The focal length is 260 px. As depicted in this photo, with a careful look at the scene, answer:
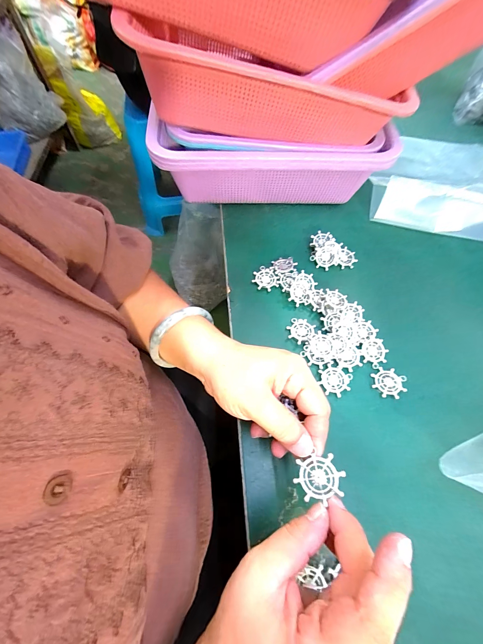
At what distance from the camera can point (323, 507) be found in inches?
6.69

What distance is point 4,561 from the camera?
109 millimetres

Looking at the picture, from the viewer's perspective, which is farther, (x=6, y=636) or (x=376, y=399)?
(x=376, y=399)

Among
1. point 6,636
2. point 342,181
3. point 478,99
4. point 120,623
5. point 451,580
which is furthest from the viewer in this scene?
point 478,99

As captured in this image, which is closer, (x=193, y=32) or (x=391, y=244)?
(x=193, y=32)

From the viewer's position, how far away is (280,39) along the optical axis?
0.250 m

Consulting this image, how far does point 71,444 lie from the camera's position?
13.8 centimetres

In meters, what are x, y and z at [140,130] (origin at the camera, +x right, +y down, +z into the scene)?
(-0.347, -0.660, 0.893)

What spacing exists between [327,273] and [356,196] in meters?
0.151

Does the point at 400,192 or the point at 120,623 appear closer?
the point at 120,623

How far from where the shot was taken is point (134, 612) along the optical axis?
0.489 feet

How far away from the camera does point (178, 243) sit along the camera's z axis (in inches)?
40.04

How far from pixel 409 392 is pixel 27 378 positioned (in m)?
0.316

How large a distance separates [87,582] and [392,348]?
12.37 inches

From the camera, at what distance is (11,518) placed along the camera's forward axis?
0.380 feet

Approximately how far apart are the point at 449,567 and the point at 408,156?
1.855 ft

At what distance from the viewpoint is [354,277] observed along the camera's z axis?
0.336 metres

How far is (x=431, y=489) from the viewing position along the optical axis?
23.3 cm

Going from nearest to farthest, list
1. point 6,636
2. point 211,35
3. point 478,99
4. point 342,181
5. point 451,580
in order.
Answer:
point 6,636 < point 451,580 < point 211,35 < point 342,181 < point 478,99

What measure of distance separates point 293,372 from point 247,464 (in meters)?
0.108

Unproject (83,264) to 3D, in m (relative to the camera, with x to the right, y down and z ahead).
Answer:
(-0.123, -0.044, 0.202)

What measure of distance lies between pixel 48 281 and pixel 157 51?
212 mm

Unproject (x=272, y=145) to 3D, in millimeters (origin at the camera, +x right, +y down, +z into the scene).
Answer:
(35, -200, 293)
